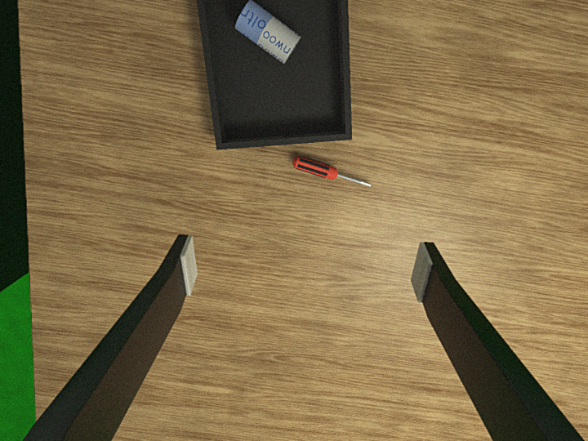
how far left-right is the tray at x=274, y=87 relative to the hand
(Unit: centimetres) Answer: Left 2.6 cm
Follow the gripper's pointing line: does it get within 4 cm of the screwdriver? Answer: No
What is the depth gap between the gripper fingertips and the point at x=269, y=327, along the approach direction only (centimetres)? Answer: 17.1 cm
how far do the fingers have to go forward to get to the battery
(Unit: centimetres) Answer: 22.1 cm
Give the lateral move that would center the gripper on the battery. (Unit: centimetres) Answer: Left 3.0 cm
From the wrist camera view, how far is the point at x=424, y=20 from the fingertips (centimetres)? Answer: 28.3 cm
how far till the fingertips are even with the tray
(Unit: centimetres) Answer: 23.5 cm
